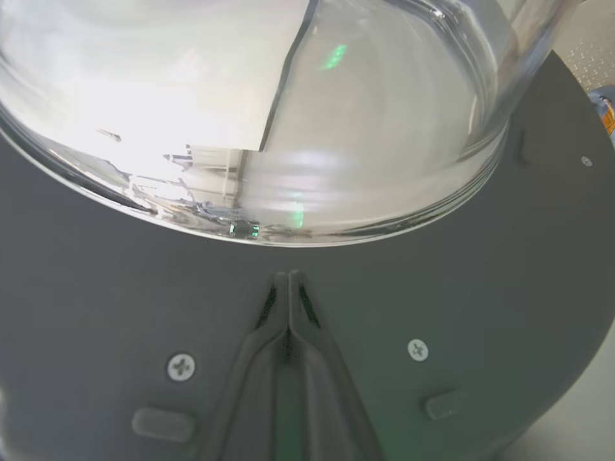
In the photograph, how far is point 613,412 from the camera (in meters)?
0.430

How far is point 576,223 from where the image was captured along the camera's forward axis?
5.80 inches

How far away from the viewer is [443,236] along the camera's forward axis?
5.06 inches

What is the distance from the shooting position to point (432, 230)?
0.129 meters

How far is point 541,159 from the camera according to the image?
15.9cm

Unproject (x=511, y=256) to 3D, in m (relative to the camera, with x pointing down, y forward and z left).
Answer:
(0.010, 0.131, -0.079)

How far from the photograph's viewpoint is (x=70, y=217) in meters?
0.094

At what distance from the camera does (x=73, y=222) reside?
0.093 metres

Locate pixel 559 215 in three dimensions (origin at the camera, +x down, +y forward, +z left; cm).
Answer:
(-0.7, 14.7, -10.9)

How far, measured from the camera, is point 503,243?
0.133 metres
